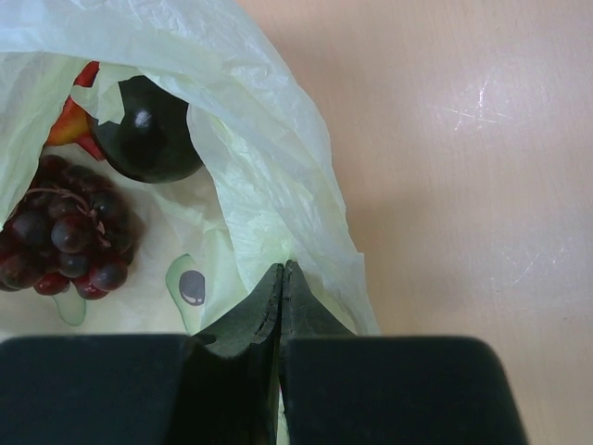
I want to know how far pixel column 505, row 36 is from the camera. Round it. ~16 cm
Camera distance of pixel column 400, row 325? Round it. ~19 cm
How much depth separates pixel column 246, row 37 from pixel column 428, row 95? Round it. ~4 cm
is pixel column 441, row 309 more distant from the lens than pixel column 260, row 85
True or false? True
